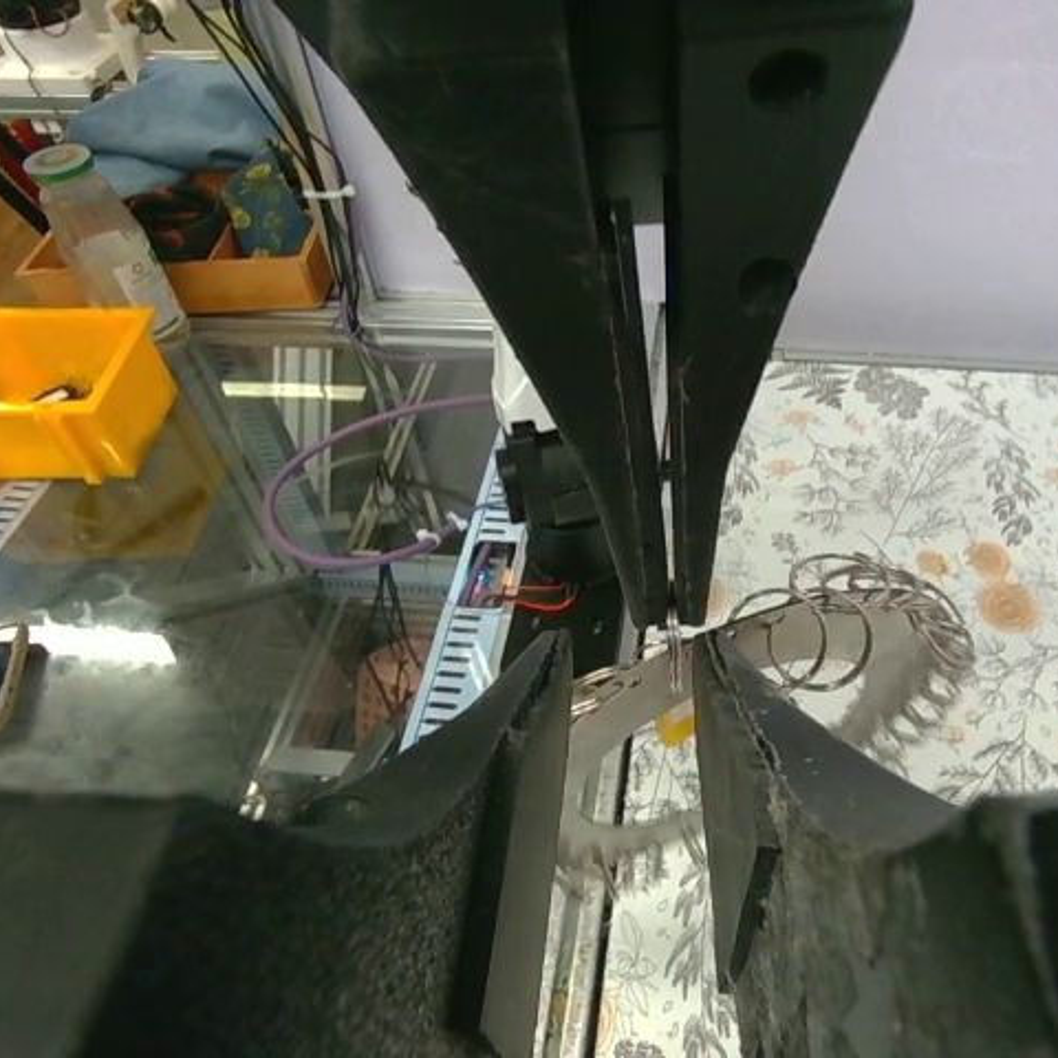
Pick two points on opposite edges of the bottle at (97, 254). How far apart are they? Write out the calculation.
Real span ~ 6.3 cm
Edge pixels: (72, 269), (140, 229)
Span in the image = sqrt((140 - 72)**2 + (269 - 229)**2) = 79 px
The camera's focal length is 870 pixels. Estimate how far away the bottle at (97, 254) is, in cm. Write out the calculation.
Distance from the camera = focal length * real span / span in the image = 870 * 6.3 / 79 = 69.4 cm
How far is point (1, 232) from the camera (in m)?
1.996
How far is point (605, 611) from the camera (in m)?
0.554
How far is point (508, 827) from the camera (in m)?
0.077
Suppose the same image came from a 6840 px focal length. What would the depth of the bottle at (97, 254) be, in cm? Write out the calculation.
Distance from the camera = focal length * real span / span in the image = 6840 * 6.3 / 79 = 545.5 cm
